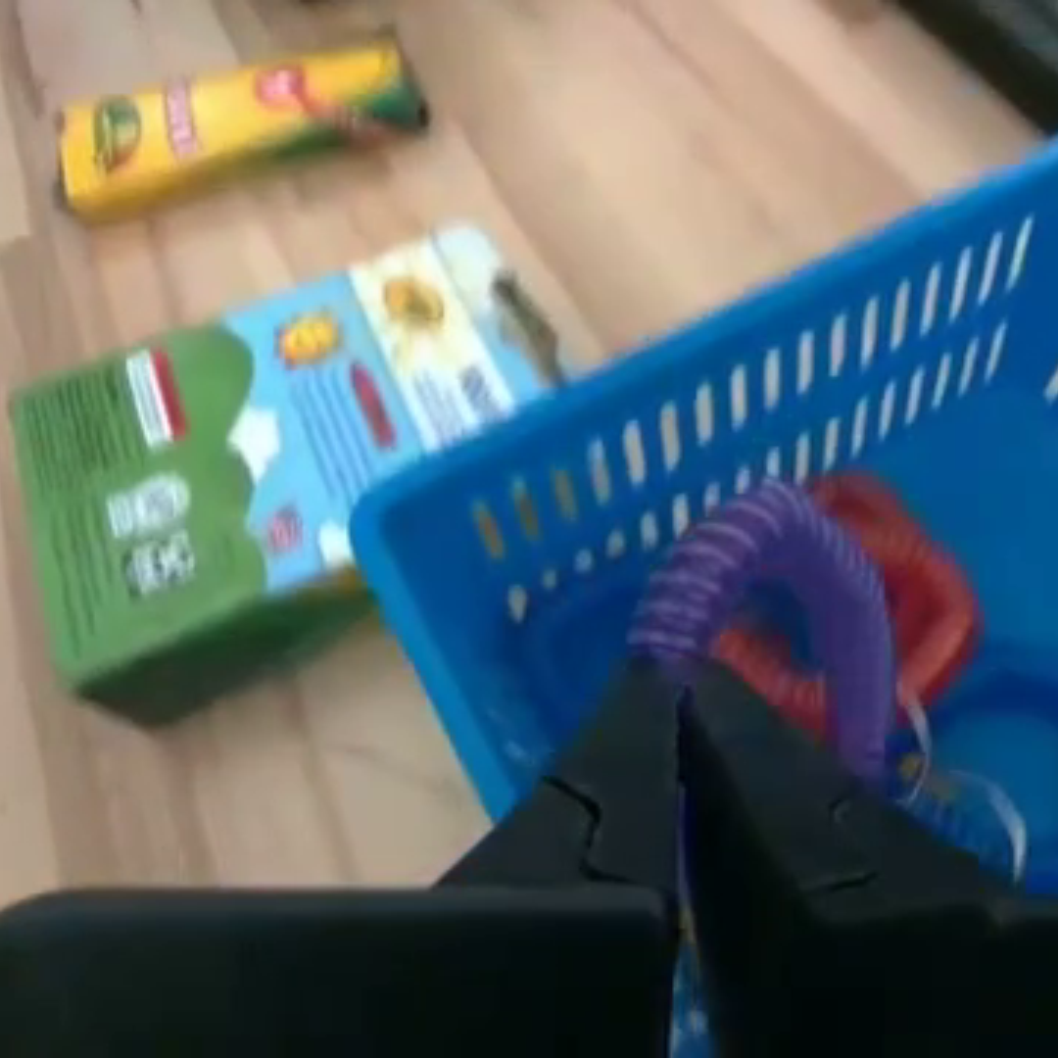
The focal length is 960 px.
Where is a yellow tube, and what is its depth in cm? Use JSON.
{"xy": [154, 142], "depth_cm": 25.5}
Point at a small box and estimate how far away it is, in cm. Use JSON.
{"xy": [207, 445], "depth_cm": 18.8}
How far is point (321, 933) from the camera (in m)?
0.034
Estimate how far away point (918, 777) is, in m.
0.158
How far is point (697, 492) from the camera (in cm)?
17.6
